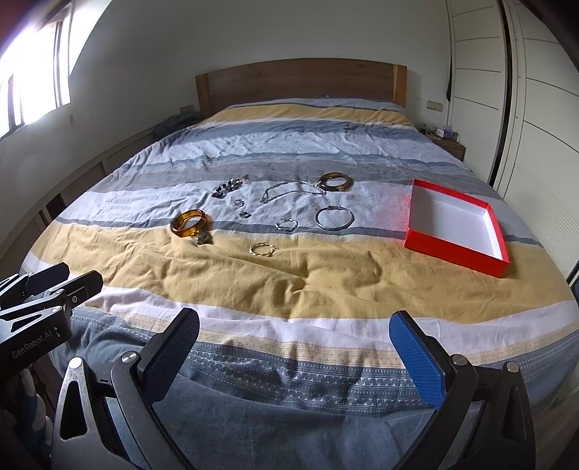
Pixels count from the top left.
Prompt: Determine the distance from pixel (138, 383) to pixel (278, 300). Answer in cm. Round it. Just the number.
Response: 23

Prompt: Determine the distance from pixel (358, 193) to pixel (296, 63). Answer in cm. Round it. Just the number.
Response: 167

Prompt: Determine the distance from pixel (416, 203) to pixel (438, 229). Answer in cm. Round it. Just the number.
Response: 9

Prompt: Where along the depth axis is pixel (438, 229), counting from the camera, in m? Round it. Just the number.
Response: 0.37

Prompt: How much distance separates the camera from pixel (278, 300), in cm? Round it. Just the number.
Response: 28

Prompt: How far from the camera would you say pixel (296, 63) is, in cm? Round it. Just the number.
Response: 138

